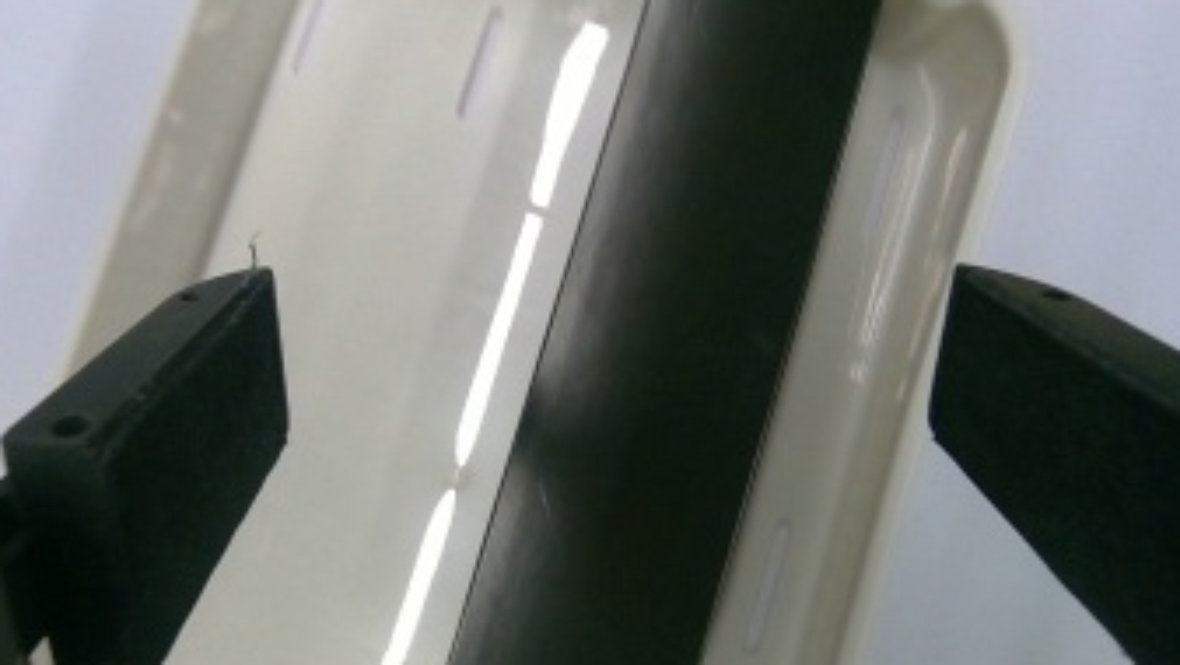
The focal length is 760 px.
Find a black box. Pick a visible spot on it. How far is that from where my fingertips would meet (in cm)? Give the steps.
Where the fingertips would meet: pixel (590, 309), depth ≈ 11.4 cm
Black box: pixel (691, 274), depth ≈ 14.9 cm
Forward = object depth - fingertip depth = 14.9 - 11.4 = 3.5 cm
Right of the fingertips ≈ 2.3 cm
Down from the fingertips ≈ -0.4 cm
Distance = √(forward² + right² + down²) = √(3.5² + 2.3² + (-0.4)²) = 4.2 cm
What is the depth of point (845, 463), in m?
0.199
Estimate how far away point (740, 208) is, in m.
0.149
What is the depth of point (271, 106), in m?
0.235
